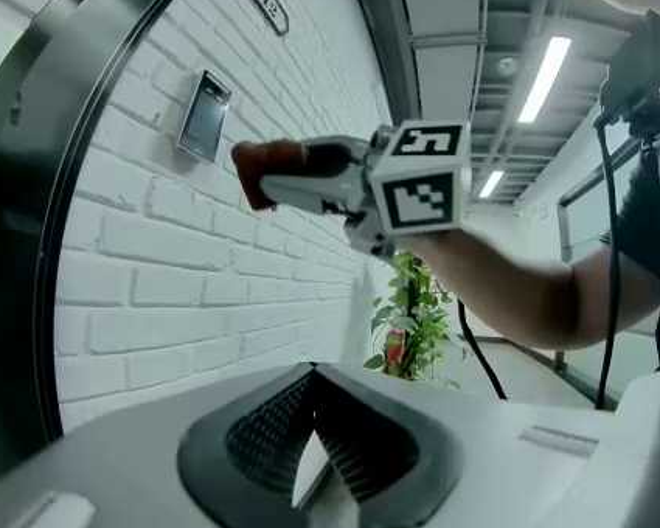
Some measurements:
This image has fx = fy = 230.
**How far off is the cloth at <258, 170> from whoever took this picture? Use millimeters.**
216 mm

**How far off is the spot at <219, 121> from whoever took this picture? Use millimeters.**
341 mm

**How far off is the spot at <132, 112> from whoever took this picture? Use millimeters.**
221 mm

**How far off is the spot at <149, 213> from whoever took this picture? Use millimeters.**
277 mm

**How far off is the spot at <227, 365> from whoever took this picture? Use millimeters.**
447 mm

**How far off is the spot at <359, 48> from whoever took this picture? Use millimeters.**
1240 mm

